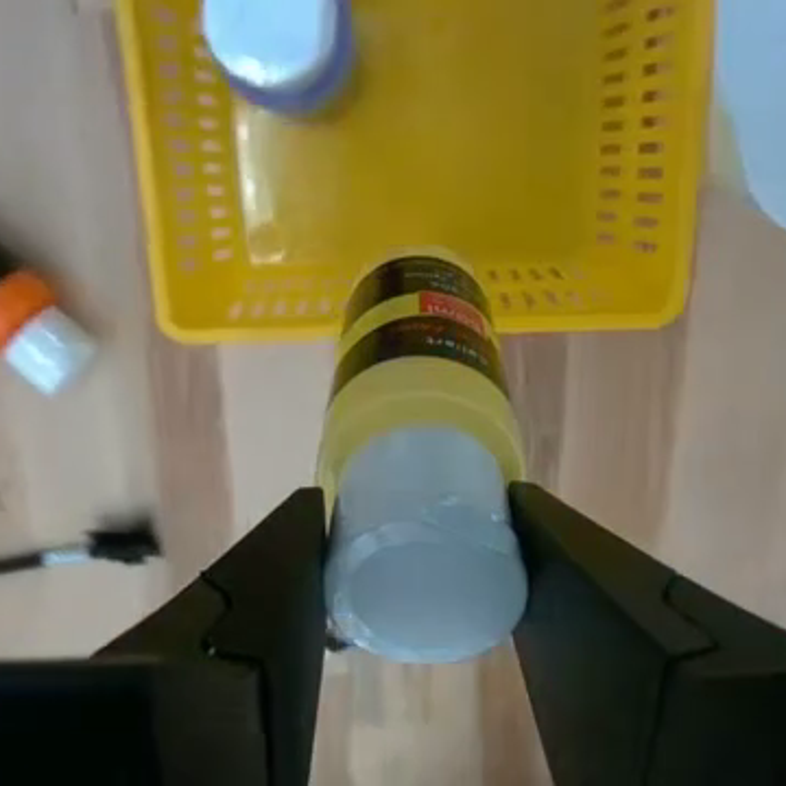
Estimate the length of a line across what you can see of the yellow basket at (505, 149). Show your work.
Actual span ≈ 15.4 cm
Edges: (140, 171), (701, 171)
Span in the image = 701 - 140 = 561 px
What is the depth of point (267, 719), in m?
0.06
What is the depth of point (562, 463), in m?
0.28
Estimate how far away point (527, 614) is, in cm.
8.9
